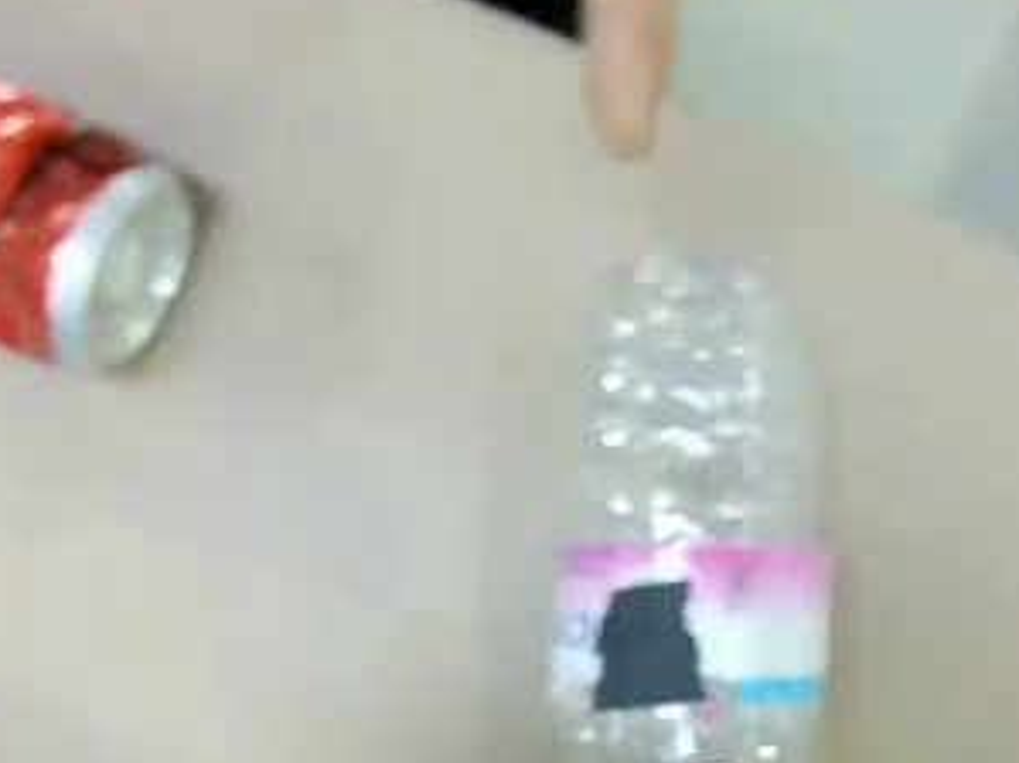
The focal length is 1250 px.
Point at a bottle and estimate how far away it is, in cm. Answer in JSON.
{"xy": [696, 570], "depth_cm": 24.8}
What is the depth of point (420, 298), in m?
0.30
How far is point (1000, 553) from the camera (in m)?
0.29
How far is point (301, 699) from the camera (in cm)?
29.9
